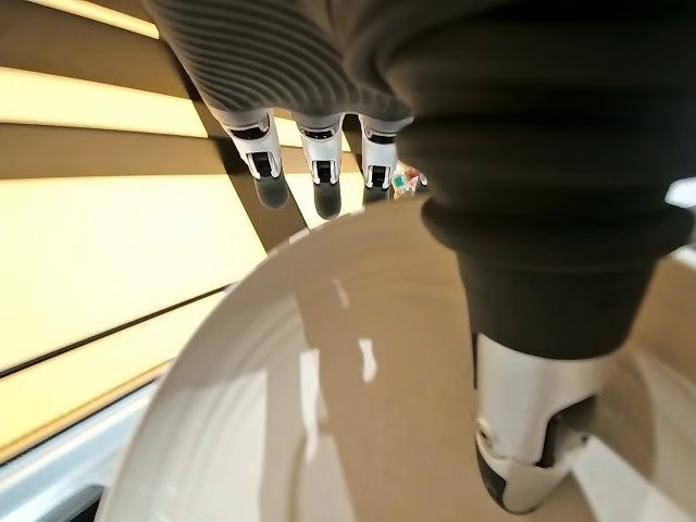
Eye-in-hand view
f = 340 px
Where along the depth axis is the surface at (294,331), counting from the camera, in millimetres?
About 144 millimeters
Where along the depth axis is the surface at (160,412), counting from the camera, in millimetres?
About 121 millimeters
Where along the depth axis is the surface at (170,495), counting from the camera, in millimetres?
About 117 millimeters
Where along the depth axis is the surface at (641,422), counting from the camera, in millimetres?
About 103 millimeters
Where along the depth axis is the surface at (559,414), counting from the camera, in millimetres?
About 79 millimeters
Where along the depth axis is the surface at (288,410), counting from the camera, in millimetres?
About 139 millimeters
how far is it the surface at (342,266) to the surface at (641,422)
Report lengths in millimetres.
About 111 millimeters
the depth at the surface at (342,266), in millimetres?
About 140 millimeters
